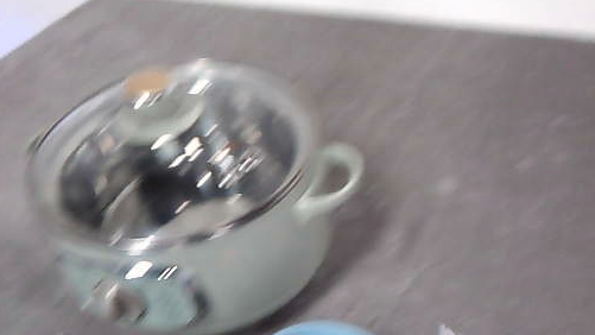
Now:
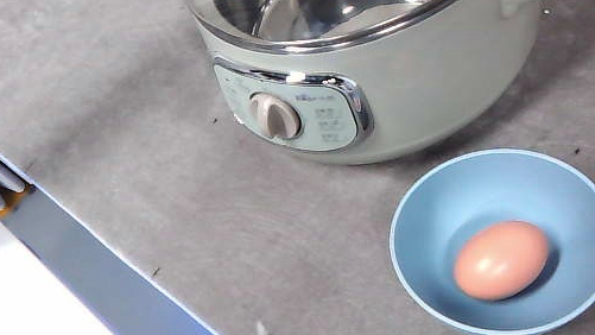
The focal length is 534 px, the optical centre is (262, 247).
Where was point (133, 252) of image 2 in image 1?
out of view
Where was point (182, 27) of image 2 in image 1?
[28, 217]
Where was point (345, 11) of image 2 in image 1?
[178, 211]
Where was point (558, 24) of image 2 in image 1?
[348, 223]
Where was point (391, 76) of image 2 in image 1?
[221, 267]
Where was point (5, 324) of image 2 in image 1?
out of view
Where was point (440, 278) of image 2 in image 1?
out of view
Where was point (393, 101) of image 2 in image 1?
[225, 286]
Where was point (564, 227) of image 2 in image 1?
out of view
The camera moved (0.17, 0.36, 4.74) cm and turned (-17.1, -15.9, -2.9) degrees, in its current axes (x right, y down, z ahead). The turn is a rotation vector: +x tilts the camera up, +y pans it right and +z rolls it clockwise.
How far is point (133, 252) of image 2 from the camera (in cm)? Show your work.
Match in image 1: out of view, so can't triangulate
Estimated depth ≈ 46.7 cm
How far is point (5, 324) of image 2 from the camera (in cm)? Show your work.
Match in image 1: out of view, so can't triangulate
Estimated depth ≈ 48.4 cm
